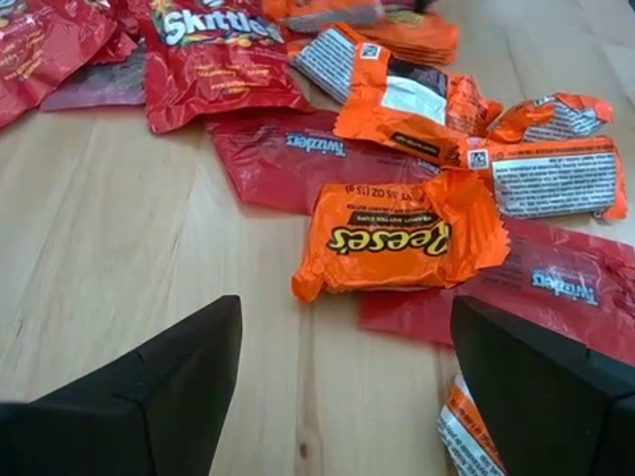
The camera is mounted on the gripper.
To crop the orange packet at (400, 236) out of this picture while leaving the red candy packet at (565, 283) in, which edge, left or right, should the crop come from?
Left
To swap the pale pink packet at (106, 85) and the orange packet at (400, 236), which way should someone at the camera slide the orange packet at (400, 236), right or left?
Left
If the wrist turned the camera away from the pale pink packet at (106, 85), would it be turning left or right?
Right
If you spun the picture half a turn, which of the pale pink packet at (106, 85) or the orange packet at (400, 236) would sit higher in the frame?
The orange packet
